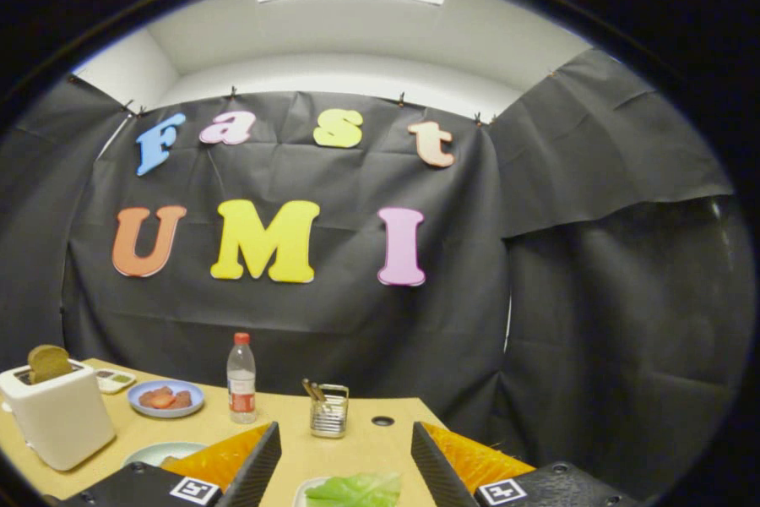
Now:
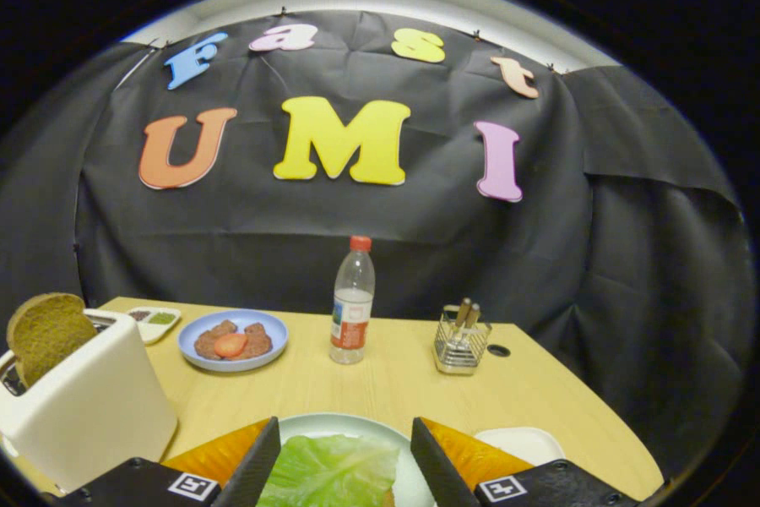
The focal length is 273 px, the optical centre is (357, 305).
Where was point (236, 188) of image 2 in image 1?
[183, 283]
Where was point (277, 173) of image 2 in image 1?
[213, 273]
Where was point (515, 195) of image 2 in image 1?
[417, 279]
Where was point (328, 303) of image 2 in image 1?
hidden
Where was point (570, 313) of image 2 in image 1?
[496, 380]
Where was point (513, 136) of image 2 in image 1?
[418, 217]
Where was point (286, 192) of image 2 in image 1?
[220, 289]
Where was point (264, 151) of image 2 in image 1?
[204, 252]
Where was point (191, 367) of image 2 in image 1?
[133, 410]
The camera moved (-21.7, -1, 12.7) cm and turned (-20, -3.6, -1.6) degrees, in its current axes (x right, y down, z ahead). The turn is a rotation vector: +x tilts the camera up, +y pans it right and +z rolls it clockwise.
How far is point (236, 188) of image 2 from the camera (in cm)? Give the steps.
Same point in image 1: (183, 283)
Lens distortion: too large to triangulate
Depth by eye ≈ 63.4 cm
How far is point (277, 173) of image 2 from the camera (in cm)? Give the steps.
Same point in image 1: (213, 273)
Lens distortion: too large to triangulate
Depth by eye ≈ 63.8 cm
